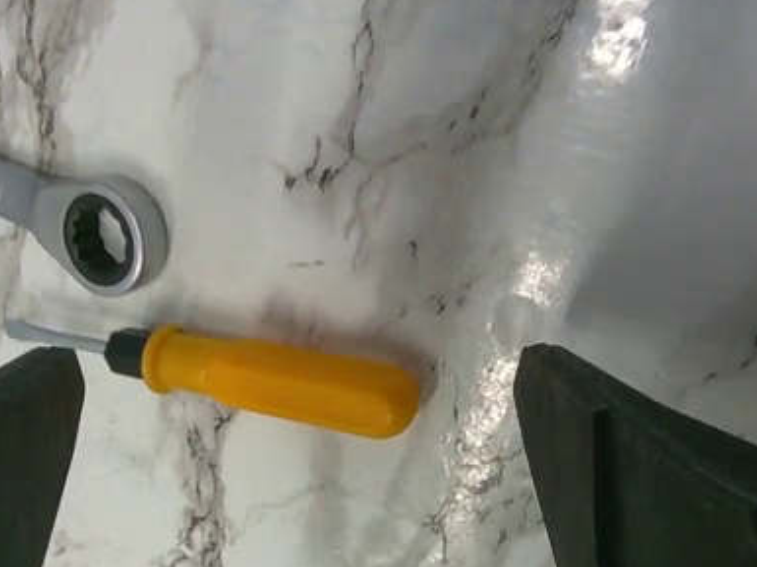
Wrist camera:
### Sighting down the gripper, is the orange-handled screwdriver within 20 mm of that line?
no

